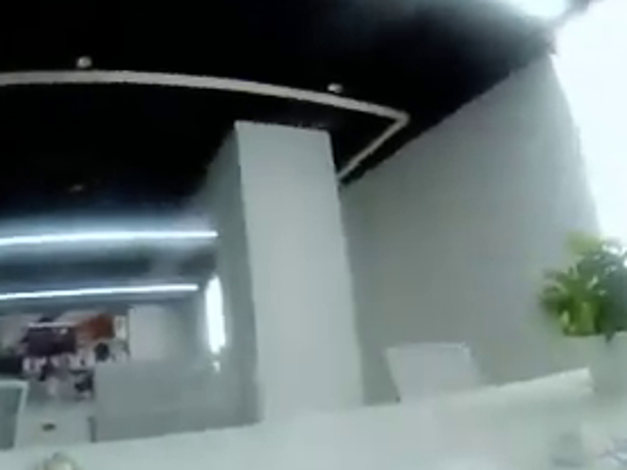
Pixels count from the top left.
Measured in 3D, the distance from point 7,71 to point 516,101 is 9.5 feet.
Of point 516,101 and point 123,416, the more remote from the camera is point 516,101.
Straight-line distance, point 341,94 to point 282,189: 2.5 feet.
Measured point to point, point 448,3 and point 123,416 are 7.8 feet apart.
